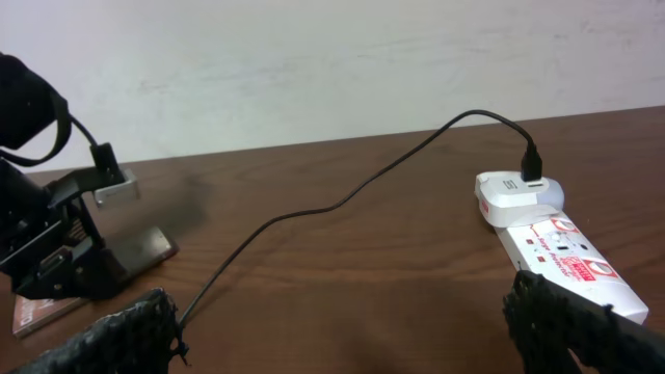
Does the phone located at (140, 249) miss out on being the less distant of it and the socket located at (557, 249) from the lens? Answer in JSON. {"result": "yes"}
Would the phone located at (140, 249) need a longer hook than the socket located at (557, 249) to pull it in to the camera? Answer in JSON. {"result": "yes"}
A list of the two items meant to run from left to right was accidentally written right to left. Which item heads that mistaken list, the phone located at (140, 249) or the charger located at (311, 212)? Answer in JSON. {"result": "the charger"}
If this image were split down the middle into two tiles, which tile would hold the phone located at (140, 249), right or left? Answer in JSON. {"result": "left"}
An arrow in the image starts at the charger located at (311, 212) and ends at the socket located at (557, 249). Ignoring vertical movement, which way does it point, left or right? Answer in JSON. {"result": "right"}
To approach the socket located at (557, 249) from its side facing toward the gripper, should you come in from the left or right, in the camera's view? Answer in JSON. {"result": "left"}
